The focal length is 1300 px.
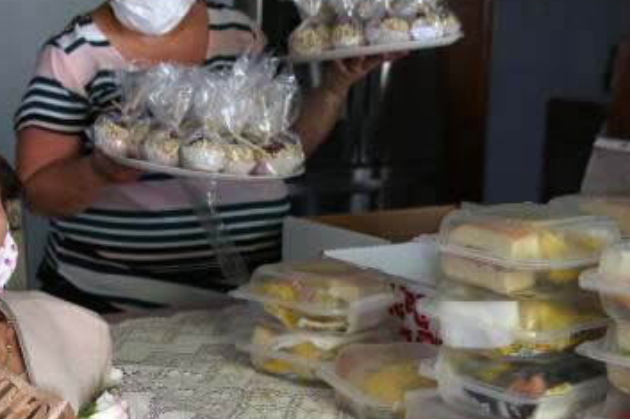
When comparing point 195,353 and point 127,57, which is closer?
point 195,353

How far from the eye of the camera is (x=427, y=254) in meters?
1.66

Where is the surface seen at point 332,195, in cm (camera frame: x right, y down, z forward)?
(7, -5, 478)

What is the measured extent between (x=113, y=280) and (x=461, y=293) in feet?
3.05

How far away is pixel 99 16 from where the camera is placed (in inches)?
88.0

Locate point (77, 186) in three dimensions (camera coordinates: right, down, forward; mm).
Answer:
(-367, -36, 2019)

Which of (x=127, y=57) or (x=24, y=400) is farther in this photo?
(x=127, y=57)

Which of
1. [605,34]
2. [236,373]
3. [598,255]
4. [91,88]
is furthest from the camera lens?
[605,34]

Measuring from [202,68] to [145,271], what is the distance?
417mm

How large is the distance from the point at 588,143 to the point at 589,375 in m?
4.79

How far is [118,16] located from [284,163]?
48 centimetres

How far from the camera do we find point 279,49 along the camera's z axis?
14.3ft

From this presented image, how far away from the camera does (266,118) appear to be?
1.94 m

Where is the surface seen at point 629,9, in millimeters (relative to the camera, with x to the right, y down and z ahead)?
(1587, -1009, 6595)

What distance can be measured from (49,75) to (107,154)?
13.6 inches

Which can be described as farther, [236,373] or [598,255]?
[236,373]

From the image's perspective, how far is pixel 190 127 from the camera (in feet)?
6.15

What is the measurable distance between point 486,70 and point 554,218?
414 cm

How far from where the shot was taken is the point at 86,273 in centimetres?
220

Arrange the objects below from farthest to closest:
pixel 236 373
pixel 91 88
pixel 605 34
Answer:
pixel 605 34 → pixel 91 88 → pixel 236 373

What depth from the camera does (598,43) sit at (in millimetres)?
6643

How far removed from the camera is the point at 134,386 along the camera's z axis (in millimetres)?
1659

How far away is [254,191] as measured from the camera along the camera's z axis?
7.35 ft
